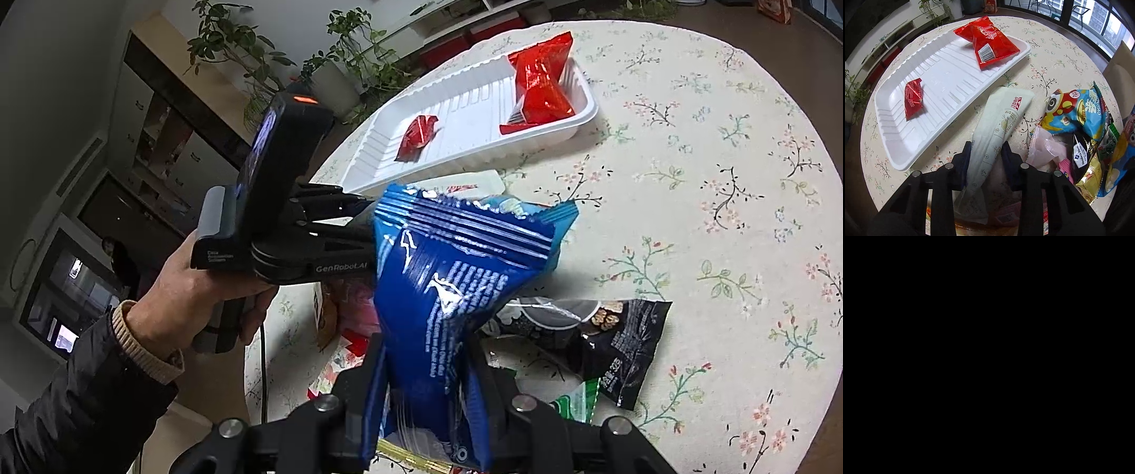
- the camera and the large red bag at (x=990, y=40) more than 10 cm apart?
- Yes.
- Find the depth of the white tray at (x=946, y=80).
- ~16.3 cm.
- what is distance between the surface at (x=952, y=40) and the white tray at (x=946, y=80)
- ~12.1 cm.
- Is it the case that the surface at (x=929, y=65) lies farther from the camera than the surface at (x=960, y=163)?
- Yes.
